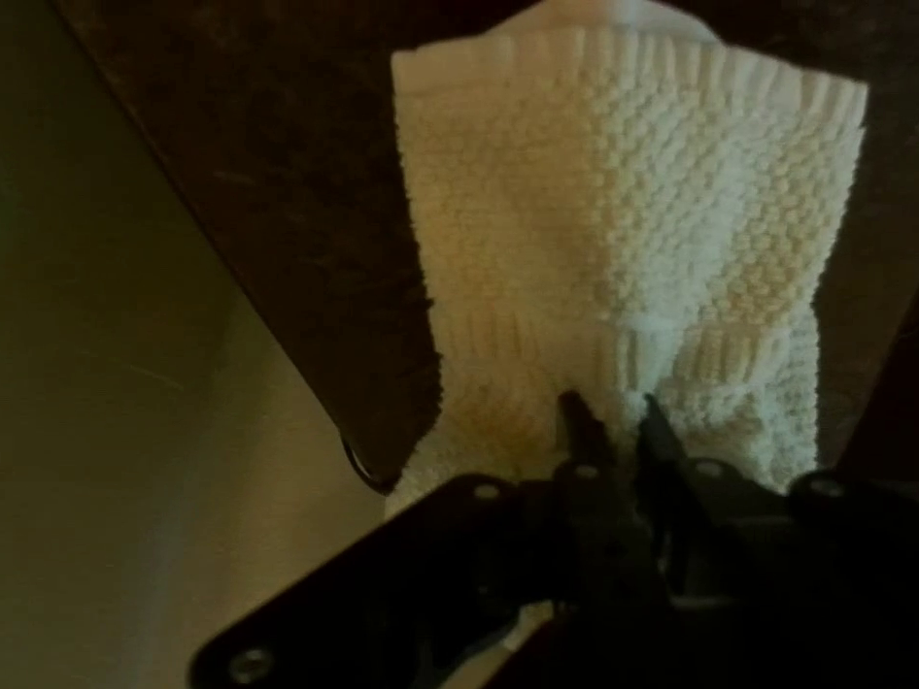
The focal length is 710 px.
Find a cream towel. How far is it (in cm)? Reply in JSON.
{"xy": [634, 194], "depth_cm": 14.8}
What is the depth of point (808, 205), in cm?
15.5
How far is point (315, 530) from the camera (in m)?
0.482
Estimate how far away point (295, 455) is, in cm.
51.1
